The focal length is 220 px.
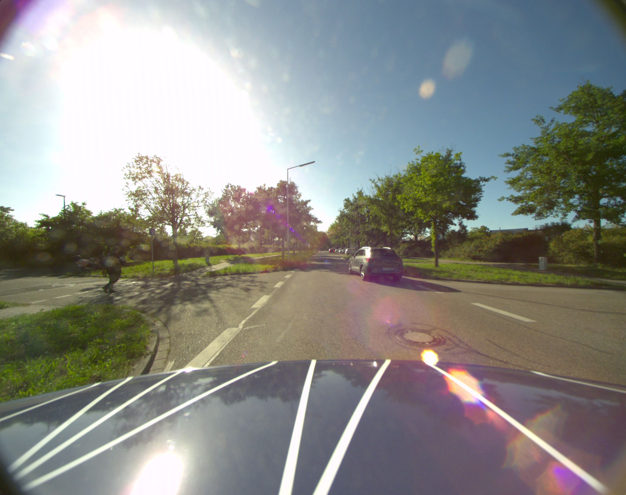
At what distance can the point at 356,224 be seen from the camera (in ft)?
130

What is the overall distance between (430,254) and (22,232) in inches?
1903

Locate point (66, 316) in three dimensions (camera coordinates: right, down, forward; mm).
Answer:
(-6071, 1626, 5391)

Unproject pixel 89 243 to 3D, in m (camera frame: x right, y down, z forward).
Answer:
(-21.93, -0.62, 21.44)

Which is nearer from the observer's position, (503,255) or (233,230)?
(503,255)

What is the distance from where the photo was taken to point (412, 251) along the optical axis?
115ft

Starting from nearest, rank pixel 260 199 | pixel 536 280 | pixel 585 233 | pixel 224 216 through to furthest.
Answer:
pixel 536 280 → pixel 585 233 → pixel 260 199 → pixel 224 216

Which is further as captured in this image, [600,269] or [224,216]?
[224,216]

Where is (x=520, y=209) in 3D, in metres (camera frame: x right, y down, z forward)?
(12.88, -2.49, 13.75)

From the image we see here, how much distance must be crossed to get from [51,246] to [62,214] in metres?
3.29

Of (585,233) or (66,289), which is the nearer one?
(66,289)

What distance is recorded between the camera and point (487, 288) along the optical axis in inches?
364

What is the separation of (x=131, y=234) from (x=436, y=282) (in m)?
27.6

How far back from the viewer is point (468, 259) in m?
21.8

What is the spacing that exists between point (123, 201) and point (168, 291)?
35.5 feet

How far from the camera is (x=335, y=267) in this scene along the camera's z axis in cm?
1816

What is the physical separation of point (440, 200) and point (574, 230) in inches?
456

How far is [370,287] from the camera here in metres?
8.93

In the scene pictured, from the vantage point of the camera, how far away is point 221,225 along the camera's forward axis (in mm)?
29615

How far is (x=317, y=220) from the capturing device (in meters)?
39.2

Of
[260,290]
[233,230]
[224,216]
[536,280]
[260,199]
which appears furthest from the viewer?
[224,216]

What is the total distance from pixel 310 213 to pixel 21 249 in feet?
110

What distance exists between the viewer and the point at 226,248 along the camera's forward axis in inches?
1639
